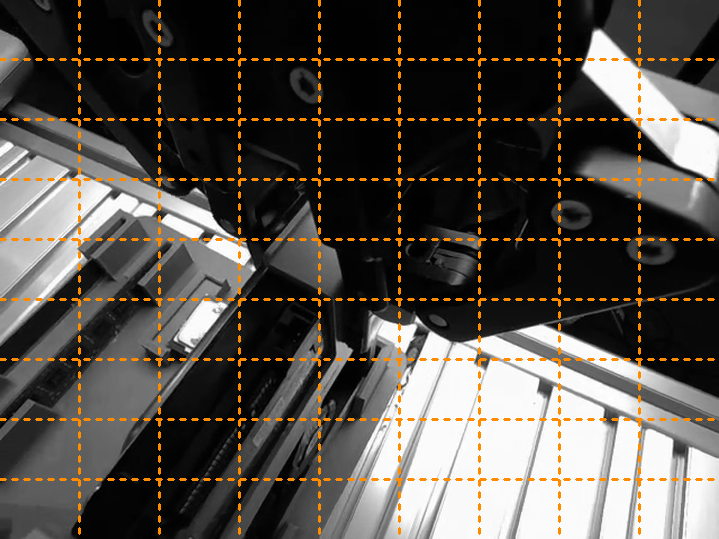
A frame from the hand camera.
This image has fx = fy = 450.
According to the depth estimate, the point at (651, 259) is 68 mm from the camera.
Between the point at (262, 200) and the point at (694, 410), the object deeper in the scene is the point at (694, 410).
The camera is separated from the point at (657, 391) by 263 mm.
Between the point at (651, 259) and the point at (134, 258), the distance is 283 mm.
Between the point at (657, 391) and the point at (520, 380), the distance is 82 mm.
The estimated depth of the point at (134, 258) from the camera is 279 mm.
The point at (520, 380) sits 265 mm from the camera.
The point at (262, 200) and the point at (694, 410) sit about 283 mm from each other.
